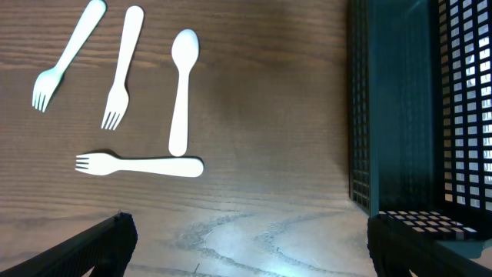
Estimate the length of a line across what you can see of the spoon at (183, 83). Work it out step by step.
Physical size ~ 15.8 cm
Endpoints: (181, 155), (185, 29)
Size in pixels = sqrt((185 - 181)**2 + (155 - 29)**2) = 126 px
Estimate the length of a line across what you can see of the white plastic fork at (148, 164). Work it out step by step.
Physical size ~ 15.9 cm
Endpoints: (76, 163), (203, 166)
Size in pixels = sqrt((203 - 76)**2 + (166 - 163)**2) = 127 px
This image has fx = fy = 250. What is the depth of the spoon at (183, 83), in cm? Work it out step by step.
Distance from the camera = focal length * physical size / size in pixels = 250 * 15.8 / 126 = 31.3 cm
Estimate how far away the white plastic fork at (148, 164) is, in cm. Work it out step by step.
Distance from the camera = focal length * physical size / size in pixels = 250 * 15.9 / 127 = 31.3 cm
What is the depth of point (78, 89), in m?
0.314
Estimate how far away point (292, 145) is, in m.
0.309
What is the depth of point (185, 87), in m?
0.313
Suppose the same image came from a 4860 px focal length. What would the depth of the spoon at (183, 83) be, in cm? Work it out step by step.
Distance from the camera = focal length * physical size / size in pixels = 4860 * 15.8 / 126 = 609.4 cm
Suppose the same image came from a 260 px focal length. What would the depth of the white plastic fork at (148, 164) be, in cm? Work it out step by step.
Distance from the camera = focal length * physical size / size in pixels = 260 * 15.9 / 127 = 32.6 cm
